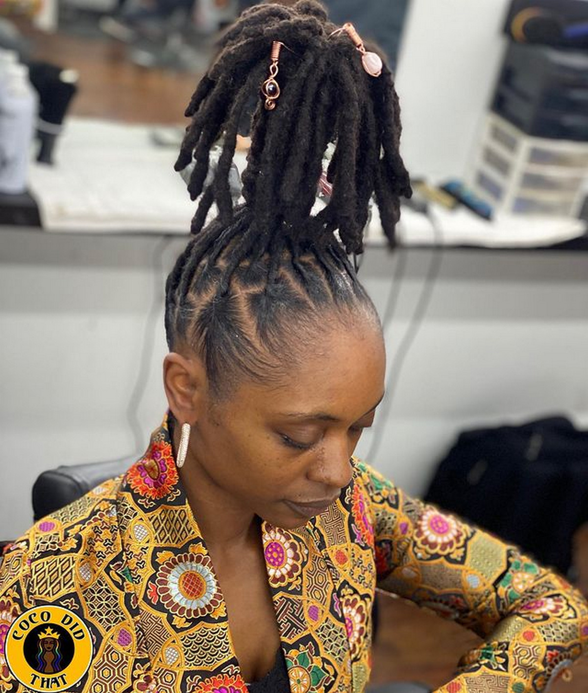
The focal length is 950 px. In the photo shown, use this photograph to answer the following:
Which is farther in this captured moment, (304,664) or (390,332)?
(390,332)

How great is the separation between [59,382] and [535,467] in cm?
117

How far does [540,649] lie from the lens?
1.21m

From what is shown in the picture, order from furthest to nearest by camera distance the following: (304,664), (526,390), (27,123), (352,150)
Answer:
(526,390) → (27,123) → (304,664) → (352,150)

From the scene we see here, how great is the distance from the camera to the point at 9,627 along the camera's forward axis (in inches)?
37.7

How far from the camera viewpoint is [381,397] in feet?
3.16

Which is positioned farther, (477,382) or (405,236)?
(477,382)

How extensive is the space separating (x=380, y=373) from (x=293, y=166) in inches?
8.6

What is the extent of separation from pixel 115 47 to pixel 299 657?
164 centimetres

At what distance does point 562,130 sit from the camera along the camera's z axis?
7.07ft

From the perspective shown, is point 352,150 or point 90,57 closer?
point 352,150

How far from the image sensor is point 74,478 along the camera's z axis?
1.29m

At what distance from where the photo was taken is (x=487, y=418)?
2.65 metres

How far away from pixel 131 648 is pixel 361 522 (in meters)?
0.35

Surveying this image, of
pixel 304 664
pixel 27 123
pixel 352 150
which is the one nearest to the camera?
pixel 352 150

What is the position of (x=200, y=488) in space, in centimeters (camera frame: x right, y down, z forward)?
(-10, 15, 103)

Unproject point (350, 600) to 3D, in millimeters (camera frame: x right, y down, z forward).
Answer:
(68, 308, 1153)

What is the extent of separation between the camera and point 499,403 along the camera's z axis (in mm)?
2641

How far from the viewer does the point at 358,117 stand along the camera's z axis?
0.89 meters

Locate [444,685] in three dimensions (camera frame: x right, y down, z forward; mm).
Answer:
(183, 413, 1158)

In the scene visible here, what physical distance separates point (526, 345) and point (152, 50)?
1225 millimetres

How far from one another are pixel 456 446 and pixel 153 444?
5.28 ft

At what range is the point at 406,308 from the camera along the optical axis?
7.73 ft
